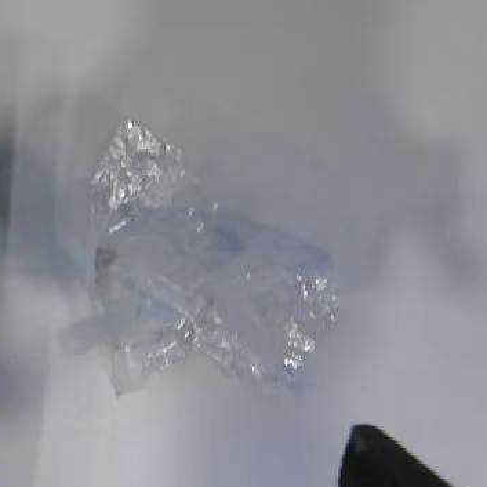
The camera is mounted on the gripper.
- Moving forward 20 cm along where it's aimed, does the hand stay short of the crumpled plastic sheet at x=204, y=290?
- No
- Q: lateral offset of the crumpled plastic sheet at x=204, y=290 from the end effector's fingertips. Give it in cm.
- Right by 1.6 cm
